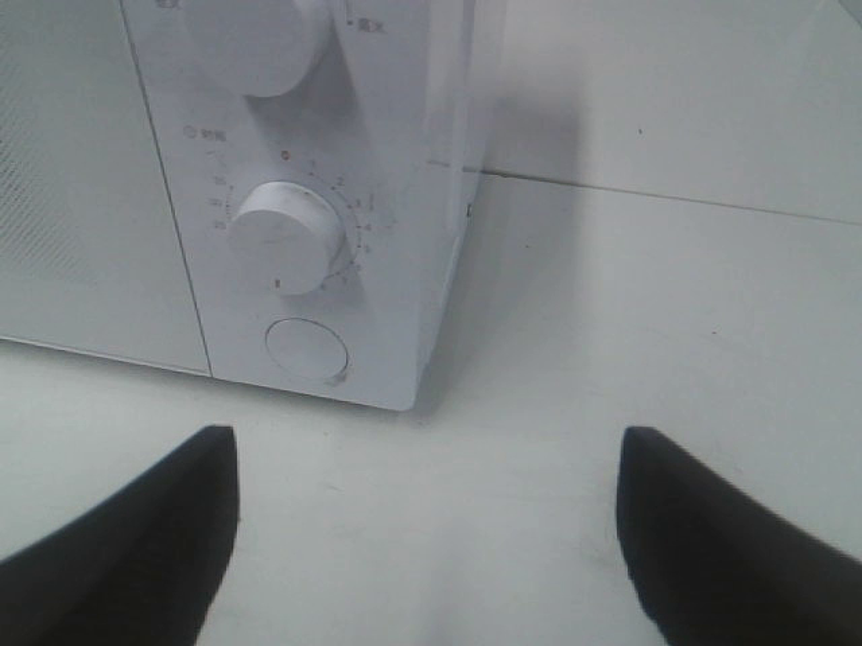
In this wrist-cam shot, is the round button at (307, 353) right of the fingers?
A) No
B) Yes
A
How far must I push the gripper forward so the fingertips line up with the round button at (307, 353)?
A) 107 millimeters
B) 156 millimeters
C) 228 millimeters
B
